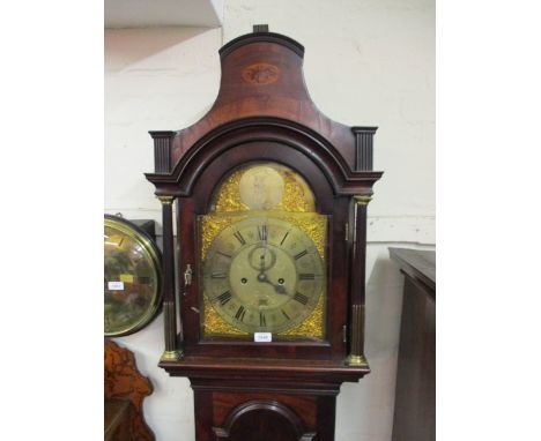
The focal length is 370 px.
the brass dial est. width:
0.28 meters
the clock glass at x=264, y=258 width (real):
0.28 meters
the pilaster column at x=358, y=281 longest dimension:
0.38 meters
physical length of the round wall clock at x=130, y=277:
0.33 meters
